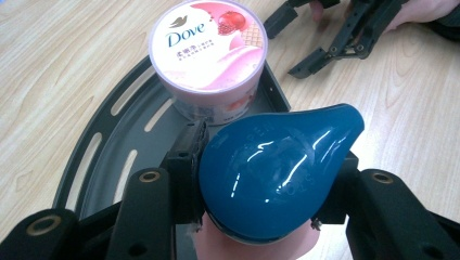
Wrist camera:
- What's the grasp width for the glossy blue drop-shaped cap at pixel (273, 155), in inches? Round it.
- about 2 in
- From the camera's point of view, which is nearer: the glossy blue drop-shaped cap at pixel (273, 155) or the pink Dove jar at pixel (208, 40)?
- the glossy blue drop-shaped cap
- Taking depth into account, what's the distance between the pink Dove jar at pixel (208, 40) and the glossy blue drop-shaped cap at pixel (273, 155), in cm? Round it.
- about 14 cm
